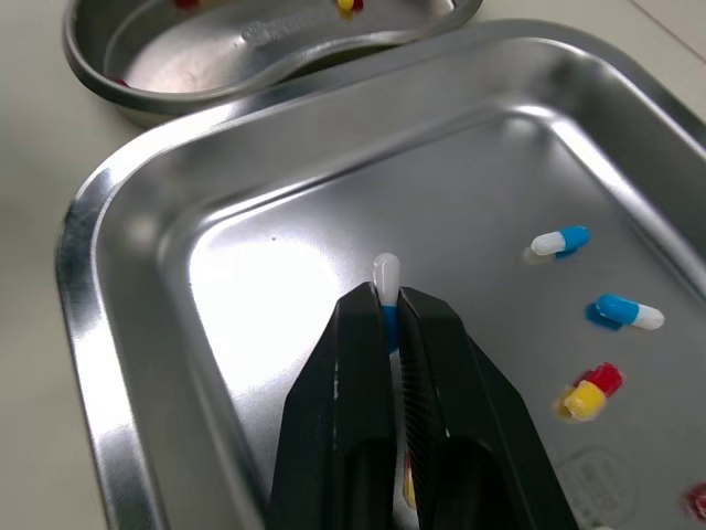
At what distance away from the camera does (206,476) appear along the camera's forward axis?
0.366 feet

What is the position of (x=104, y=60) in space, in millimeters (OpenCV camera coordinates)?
(-108, -90, 184)

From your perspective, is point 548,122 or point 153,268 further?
point 548,122

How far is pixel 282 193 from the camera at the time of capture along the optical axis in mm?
160

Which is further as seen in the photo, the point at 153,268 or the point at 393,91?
the point at 393,91

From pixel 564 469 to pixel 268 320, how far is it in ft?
0.323

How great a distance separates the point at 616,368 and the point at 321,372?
0.360ft

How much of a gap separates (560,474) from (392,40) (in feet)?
0.527

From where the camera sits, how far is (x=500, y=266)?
0.498 ft

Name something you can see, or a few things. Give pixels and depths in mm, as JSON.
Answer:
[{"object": "red-yellow capsule", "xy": [585, 394], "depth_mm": 127}, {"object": "blue-white capsule", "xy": [384, 276], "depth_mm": 117}]

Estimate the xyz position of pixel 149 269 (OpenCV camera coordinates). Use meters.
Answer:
(-0.066, 0.001, 0.139)

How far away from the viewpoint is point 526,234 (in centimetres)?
15.9

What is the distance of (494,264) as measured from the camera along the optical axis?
15.2 centimetres

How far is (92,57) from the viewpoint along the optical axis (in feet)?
0.582

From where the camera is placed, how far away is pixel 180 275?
144 millimetres

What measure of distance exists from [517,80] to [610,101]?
0.117 feet

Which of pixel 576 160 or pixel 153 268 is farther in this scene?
pixel 576 160

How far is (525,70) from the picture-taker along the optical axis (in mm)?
172
